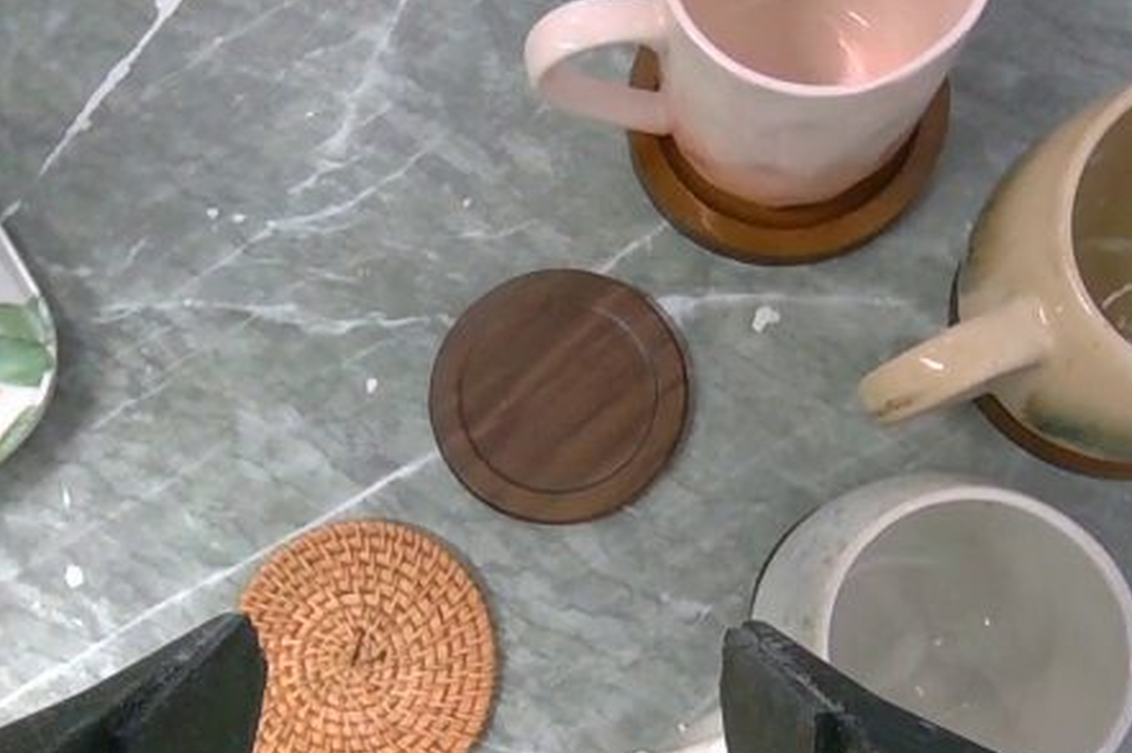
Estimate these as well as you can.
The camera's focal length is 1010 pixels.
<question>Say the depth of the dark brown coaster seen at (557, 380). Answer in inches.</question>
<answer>13.8 inches.</answer>
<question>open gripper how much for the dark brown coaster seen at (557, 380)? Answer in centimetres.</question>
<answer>8.9 centimetres.</answer>
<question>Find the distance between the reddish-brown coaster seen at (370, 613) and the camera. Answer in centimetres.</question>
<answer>35.0 centimetres.</answer>
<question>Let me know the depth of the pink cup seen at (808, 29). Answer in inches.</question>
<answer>13.2 inches.</answer>
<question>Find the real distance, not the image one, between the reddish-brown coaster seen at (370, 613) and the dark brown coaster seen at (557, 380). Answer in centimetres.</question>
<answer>10.4 centimetres.</answer>
